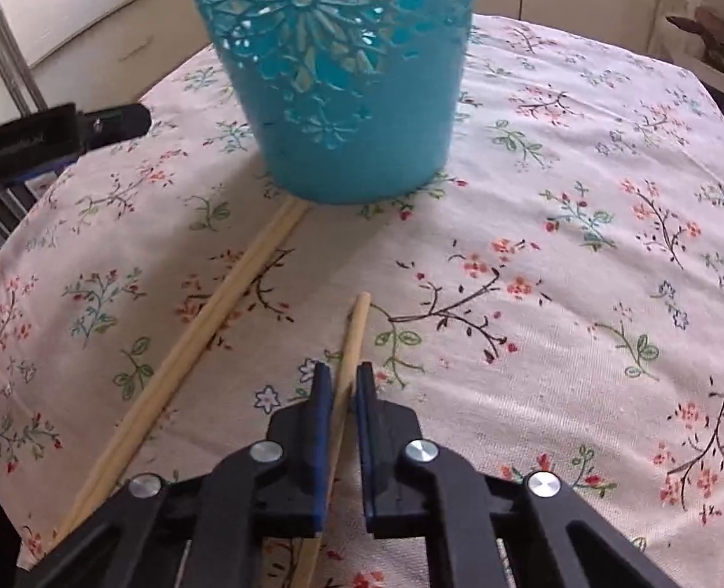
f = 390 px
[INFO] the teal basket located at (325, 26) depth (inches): 4
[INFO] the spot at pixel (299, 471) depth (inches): 3
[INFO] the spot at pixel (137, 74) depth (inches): 39
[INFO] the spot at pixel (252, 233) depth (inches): 7
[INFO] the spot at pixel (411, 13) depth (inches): 4
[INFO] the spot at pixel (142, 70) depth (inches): 40
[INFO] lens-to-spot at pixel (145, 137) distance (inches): 9
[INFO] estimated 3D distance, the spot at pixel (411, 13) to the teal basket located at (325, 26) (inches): 1
